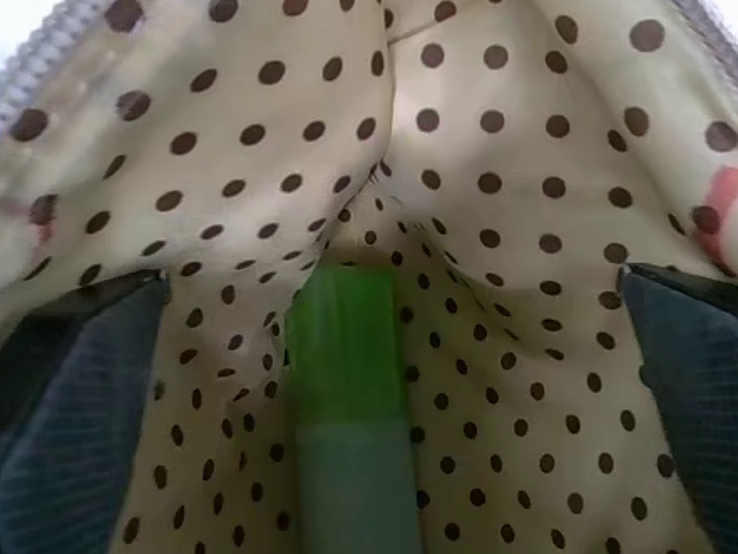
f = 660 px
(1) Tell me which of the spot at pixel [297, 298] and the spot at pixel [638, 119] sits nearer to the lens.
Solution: The spot at pixel [638, 119], by the look of it.
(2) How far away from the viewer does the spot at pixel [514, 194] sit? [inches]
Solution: About 4.3 in.
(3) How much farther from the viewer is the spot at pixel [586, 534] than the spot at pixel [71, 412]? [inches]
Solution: It's 2.1 in farther away.
